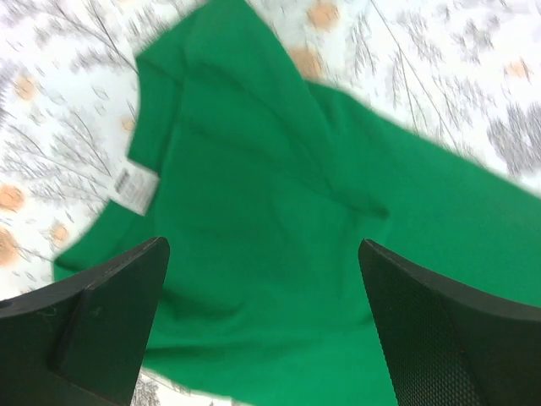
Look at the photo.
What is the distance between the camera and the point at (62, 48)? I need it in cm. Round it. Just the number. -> 23
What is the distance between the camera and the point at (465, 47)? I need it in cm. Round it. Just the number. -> 23
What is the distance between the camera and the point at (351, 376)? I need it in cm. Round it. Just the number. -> 26
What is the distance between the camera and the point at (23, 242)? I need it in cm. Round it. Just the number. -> 25
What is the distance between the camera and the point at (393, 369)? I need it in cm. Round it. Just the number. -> 11
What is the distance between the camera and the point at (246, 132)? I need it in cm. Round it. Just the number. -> 23
